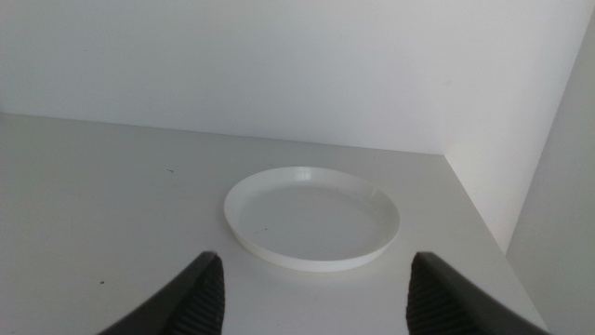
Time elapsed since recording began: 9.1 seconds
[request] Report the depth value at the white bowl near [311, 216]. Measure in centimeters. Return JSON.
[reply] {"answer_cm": 46.2}
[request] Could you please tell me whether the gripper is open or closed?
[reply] The gripper is open.
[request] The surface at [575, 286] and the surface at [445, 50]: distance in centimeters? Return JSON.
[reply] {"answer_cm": 35.1}
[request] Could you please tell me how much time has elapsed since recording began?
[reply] 9.1 seconds have elapsed since recording began.
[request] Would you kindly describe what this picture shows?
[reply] A shallow, round white dish sits on a plain grey surface with pale walls behind and to the right, and two dark gripper fingers show at the bottom edge.
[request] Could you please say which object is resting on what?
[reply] White dish on grey surface
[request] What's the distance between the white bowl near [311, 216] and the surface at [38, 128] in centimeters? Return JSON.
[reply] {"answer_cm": 45.5}
